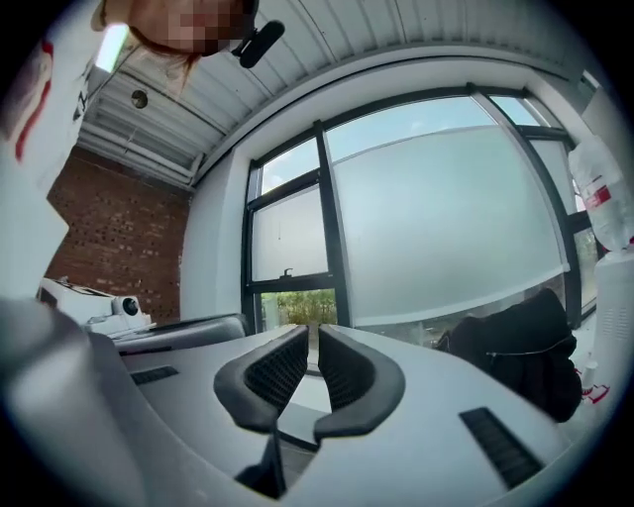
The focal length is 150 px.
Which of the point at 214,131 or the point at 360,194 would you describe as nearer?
the point at 360,194

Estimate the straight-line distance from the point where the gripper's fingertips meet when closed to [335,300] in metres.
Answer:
0.840

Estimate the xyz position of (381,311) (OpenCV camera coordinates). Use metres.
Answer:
(0.403, 0.378, 0.841)

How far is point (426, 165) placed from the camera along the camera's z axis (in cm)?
86.0

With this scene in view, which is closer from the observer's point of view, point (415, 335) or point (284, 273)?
point (415, 335)

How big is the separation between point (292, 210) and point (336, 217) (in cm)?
45.7

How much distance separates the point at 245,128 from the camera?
132.4 cm

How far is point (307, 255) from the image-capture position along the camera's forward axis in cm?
111.6

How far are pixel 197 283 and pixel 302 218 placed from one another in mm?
1244

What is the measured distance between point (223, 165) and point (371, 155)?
1.708 m

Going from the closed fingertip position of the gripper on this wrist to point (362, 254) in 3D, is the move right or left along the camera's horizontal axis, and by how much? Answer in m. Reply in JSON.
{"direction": "right", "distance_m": 0.310}

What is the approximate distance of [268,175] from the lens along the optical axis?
62.56 inches

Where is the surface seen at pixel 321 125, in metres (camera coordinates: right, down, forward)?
(0.049, -1.328, 1.305)

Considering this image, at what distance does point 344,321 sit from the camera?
32.60 inches

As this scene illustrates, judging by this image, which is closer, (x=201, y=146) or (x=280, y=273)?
(x=280, y=273)

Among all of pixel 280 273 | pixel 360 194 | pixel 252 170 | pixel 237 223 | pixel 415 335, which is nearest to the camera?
pixel 415 335

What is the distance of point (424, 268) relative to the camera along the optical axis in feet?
2.550

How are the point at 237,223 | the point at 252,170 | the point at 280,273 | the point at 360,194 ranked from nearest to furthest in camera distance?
the point at 360,194, the point at 280,273, the point at 237,223, the point at 252,170

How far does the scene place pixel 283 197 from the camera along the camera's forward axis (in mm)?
1341

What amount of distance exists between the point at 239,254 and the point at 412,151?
1.759 metres

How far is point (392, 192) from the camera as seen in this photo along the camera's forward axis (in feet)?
3.117

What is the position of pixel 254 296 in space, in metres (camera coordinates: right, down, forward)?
(-0.595, 0.439, 1.318)

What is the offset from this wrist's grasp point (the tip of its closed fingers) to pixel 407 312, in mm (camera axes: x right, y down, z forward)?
(549, 318, 666)

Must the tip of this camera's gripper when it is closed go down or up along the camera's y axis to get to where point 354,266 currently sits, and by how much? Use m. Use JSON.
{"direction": "down", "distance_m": 0.058}

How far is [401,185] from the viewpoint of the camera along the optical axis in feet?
3.047

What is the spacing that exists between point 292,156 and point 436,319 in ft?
6.226

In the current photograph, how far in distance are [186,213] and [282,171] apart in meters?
1.645
